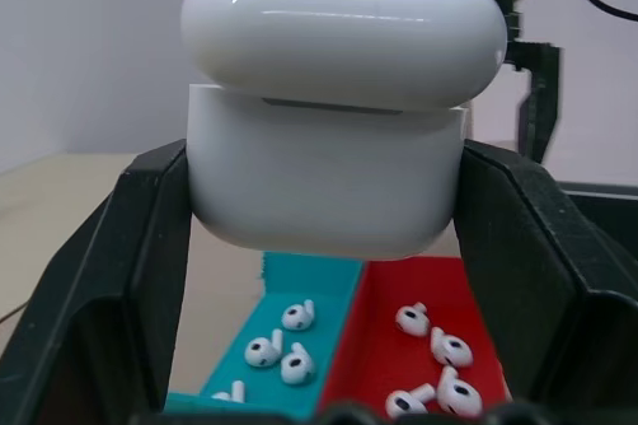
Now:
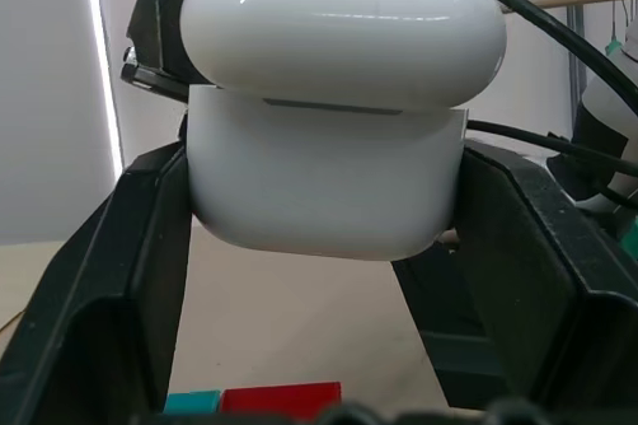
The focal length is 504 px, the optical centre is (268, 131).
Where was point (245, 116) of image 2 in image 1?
moved
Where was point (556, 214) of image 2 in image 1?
on the gripper
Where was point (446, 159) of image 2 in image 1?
on the gripper
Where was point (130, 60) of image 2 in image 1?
moved
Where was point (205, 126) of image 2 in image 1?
moved
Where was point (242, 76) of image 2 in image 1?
on the gripper
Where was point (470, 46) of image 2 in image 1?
on the gripper
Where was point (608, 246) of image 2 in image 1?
on the gripper
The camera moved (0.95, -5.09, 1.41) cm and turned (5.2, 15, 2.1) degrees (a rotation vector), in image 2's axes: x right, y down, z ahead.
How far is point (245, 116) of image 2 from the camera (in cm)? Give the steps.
In image 1: it moved, so can't triangulate
Depth ≈ 8.7 cm
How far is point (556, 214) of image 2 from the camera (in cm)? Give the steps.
In image 1: it moves with the camera, so can't triangulate
Depth ≈ 6.8 cm
